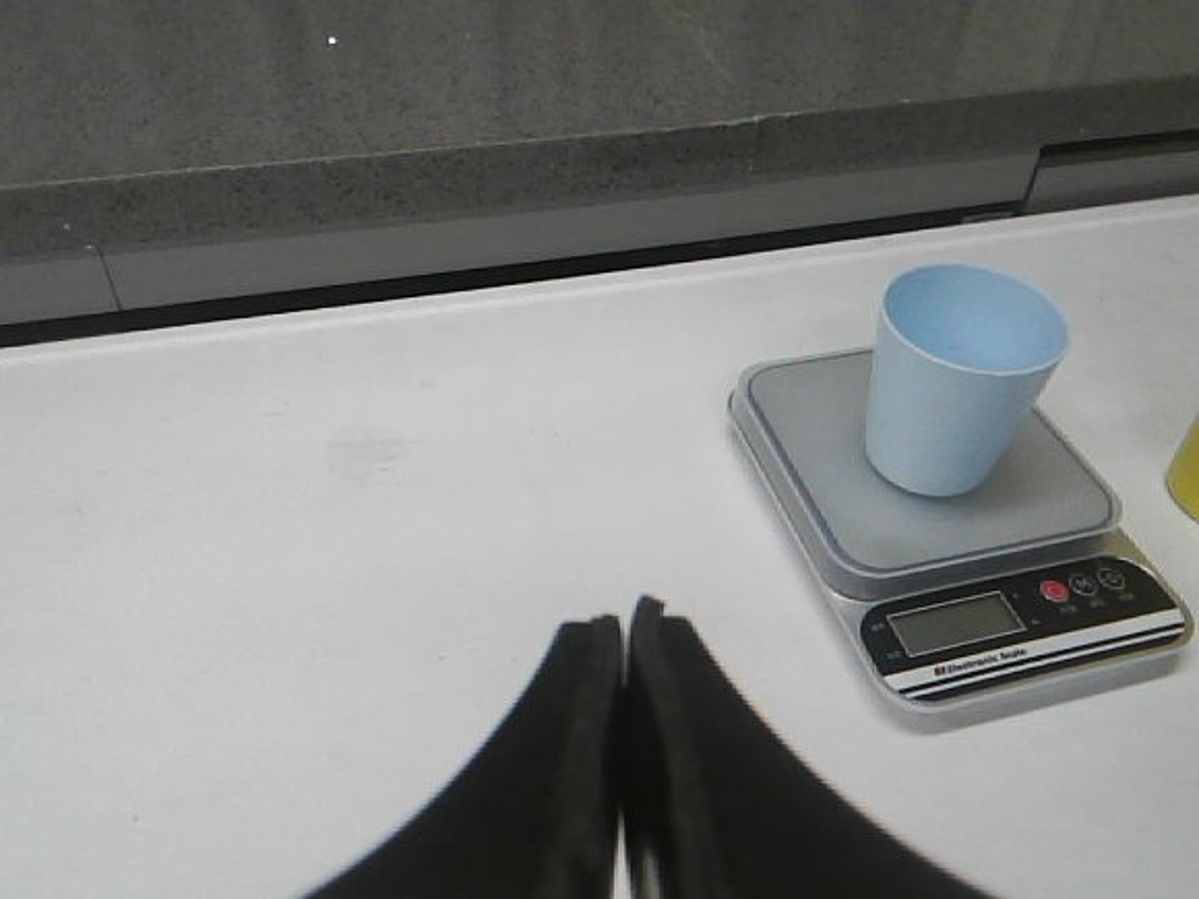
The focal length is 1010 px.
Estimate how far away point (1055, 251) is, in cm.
68.4
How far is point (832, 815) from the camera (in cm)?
7.6
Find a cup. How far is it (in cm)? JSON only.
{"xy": [972, 339], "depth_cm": 45.8}
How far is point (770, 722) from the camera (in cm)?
41.4
